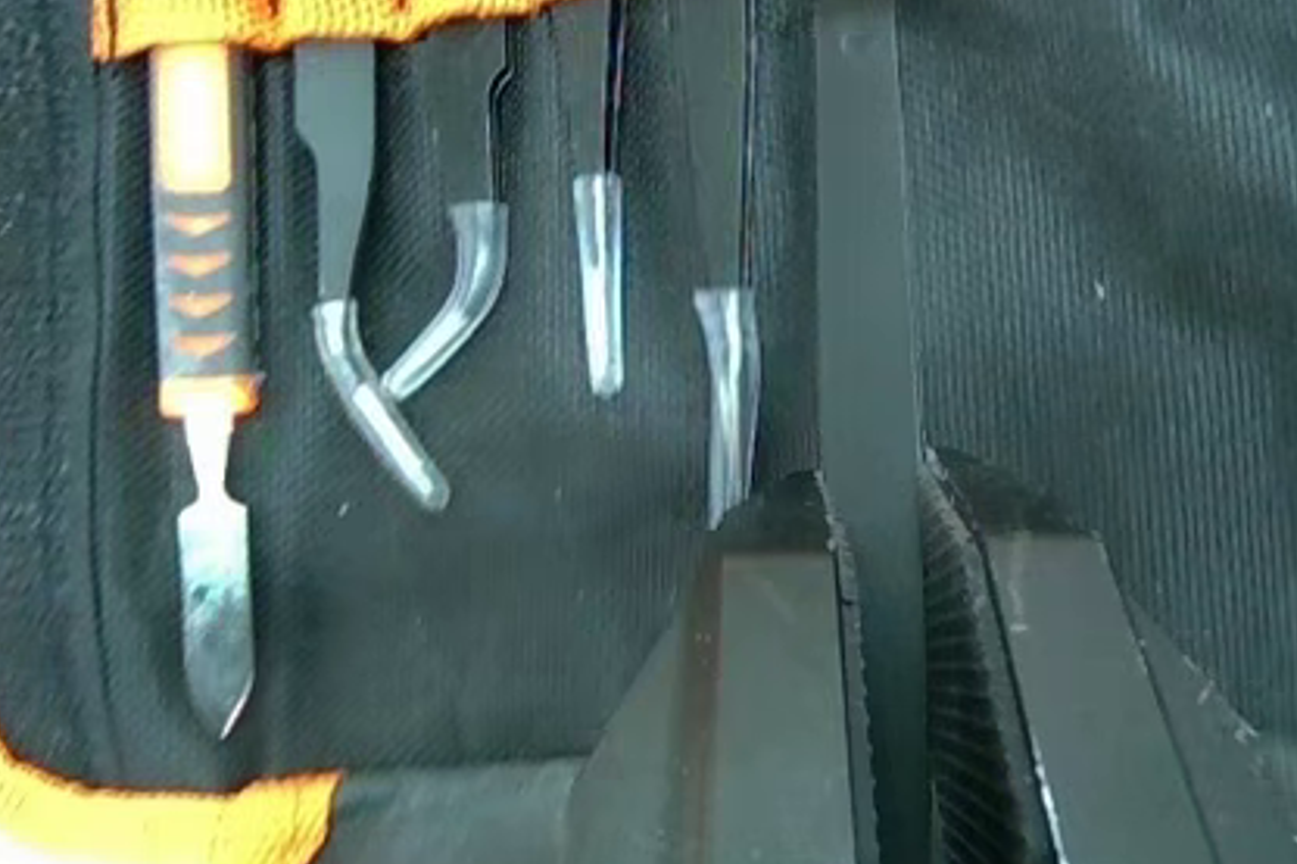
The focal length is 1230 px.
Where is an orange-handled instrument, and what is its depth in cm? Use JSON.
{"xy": [201, 129], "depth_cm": 14.0}
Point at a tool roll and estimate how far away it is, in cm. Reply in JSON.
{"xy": [506, 92], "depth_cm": 14.2}
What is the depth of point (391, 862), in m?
0.132
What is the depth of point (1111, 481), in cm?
12.0
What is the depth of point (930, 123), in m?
0.126
